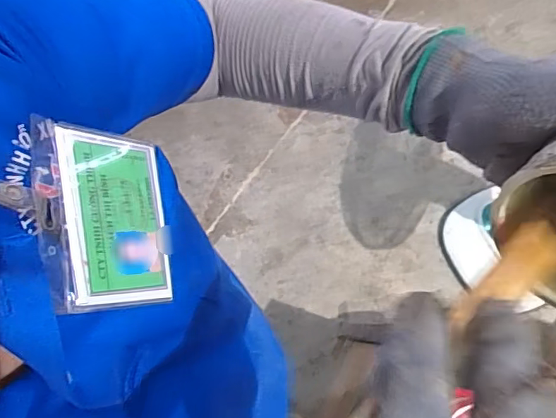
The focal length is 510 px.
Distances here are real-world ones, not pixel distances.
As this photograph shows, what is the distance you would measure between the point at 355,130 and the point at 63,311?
56.52 inches

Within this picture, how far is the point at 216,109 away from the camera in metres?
1.642

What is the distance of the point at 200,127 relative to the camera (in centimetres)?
162.7

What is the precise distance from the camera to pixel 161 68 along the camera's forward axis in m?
0.316

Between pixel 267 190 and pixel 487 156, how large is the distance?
1282mm

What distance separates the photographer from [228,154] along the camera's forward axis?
1587mm

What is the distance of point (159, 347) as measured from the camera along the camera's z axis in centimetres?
29.3

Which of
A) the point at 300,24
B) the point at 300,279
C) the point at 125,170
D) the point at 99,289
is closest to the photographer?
the point at 99,289

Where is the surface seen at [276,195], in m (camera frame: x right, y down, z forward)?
(-0.005, -0.040, 1.537)

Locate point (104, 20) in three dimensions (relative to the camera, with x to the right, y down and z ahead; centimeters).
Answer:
(-10.0, -10.9, 29.3)

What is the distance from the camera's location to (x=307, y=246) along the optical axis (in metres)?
1.481

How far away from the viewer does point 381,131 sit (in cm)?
159.5

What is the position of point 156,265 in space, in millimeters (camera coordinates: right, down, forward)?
(-71, 33, 295)

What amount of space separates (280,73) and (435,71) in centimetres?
11.2

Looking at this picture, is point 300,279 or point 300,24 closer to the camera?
point 300,24

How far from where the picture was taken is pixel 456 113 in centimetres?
26.3

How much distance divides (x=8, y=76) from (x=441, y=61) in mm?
216

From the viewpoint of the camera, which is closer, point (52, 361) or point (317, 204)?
point (52, 361)

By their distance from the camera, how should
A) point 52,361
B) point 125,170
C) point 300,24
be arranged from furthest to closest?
1. point 300,24
2. point 125,170
3. point 52,361

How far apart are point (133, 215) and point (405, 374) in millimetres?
188

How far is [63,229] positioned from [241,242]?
1.239 metres

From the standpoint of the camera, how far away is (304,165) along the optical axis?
61.87 inches

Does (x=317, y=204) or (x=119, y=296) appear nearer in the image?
(x=119, y=296)
